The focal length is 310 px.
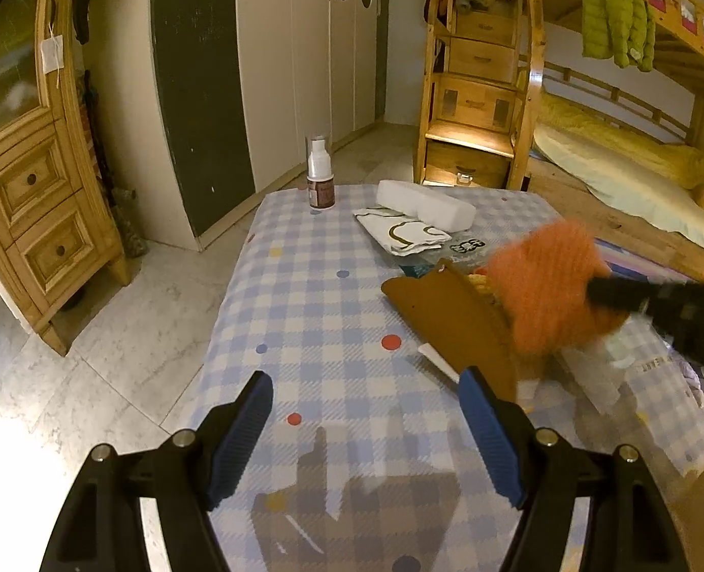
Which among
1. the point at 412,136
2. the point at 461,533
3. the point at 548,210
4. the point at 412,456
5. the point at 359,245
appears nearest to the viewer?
the point at 461,533

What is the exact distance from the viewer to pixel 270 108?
118.9cm

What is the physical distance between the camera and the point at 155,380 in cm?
67.7

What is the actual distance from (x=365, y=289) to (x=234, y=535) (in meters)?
0.220

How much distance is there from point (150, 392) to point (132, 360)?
0.144 m

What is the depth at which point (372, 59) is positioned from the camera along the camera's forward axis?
6.288ft

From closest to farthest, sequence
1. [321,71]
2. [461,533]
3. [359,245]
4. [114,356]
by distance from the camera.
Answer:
[461,533]
[359,245]
[114,356]
[321,71]

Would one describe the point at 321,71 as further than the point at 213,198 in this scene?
Yes

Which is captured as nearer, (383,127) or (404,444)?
(404,444)

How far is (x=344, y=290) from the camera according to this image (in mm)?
279

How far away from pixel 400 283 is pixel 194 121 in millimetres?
989

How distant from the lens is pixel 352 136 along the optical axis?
206.7cm

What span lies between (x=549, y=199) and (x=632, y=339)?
1.196 meters

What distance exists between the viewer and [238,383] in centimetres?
20.8

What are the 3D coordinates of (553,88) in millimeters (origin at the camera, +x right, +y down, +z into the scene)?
(1596, -1624, 1755)

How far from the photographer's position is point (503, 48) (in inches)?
51.47

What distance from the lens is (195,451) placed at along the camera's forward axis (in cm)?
6.7

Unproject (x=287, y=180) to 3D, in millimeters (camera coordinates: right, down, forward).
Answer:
(-329, -532, 1496)

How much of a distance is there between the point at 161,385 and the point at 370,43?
240.2 cm

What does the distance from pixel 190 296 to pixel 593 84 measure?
3052mm

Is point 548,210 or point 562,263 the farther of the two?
point 548,210

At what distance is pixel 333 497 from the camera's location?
0.148 meters

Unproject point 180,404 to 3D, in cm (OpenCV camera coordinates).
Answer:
(-41.7, 27.9, 63.2)
